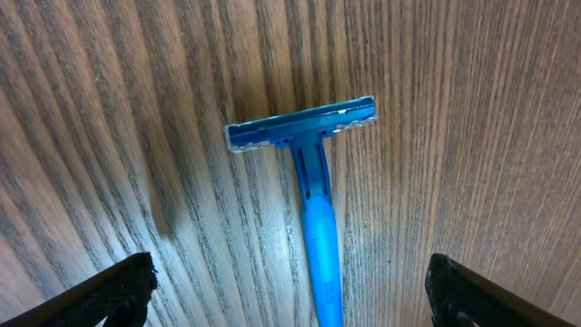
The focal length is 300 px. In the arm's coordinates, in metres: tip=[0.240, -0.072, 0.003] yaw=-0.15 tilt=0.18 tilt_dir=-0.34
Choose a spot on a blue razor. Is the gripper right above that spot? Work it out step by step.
Blue razor: pixel (297, 131)
Where the gripper would land: (280, 232)
Offset right in the image ≈ 0.003 m
Offset up in the image ≈ 0.045 m
Image right, in the arm's axes = (cos(yaw), sin(yaw)) = (cos(-0.15), sin(-0.15)) = (0.989, -0.149)
Image up, in the arm's axes = (-sin(yaw), cos(yaw)) = (0.149, 0.989)
Move = offset right × image right + offset up × image up = 0.003 × (0.989, -0.149) + 0.045 × (0.149, 0.989) = (0.010, 0.044) m
Goal = tip + move = (0.240, -0.072) + (0.010, 0.044) = (0.250, -0.028) m
Length of the move = √(0.010² + 0.044²) = 0.045 m
Lined up (within 0.02 m)? 0.045 ≥ 0.02, so no
